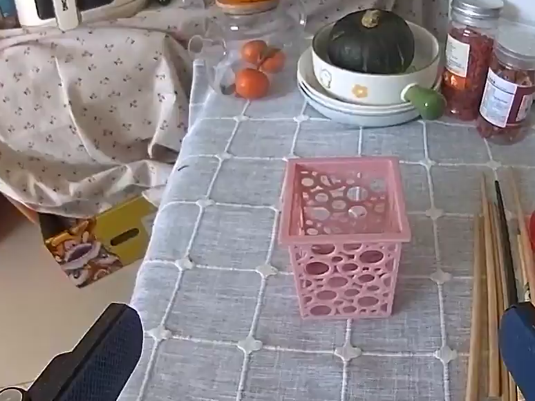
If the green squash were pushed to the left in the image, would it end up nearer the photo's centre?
yes

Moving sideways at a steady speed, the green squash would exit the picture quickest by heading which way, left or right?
right

